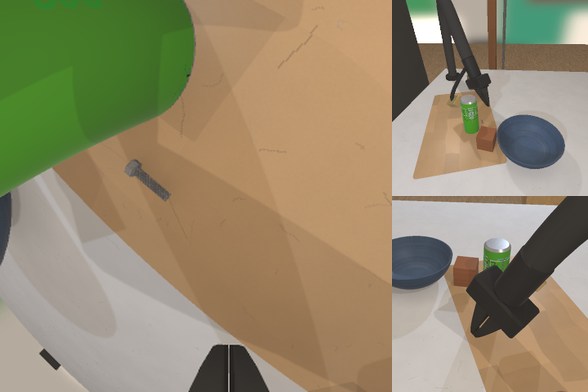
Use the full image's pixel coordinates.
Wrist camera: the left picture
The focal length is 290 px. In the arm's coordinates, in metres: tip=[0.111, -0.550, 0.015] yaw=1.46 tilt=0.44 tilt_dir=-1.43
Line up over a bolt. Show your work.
Bolt: at (147, 179)
Going straight down, the gripper lands at: (239, 326)
Offset right in the image ~ -0.045 m
Offset up in the image ~ 0.073 m
Image right, in the arm's axes = (cos(yaw), sin(yaw)) = (cos(1.46), sin(1.46)) = (0.111, 0.994)
Image up, in the arm's axes = (-sin(yaw), cos(yaw)) = (-0.994, 0.111)
Move = offset right * image right + offset up * image up = -0.045 * (0.111, 0.994) + 0.073 * (-0.994, 0.111) = (-0.078, -0.037) m
New position = tip + move = (0.111, -0.550) + (-0.078, -0.037) = (0.033, -0.587) m
Length of the move = sqrt((-0.078)**2 + (-0.037)**2) = 0.086 m
Already lined up (within 0.02 m)? 0.086 >= 0.02, so no
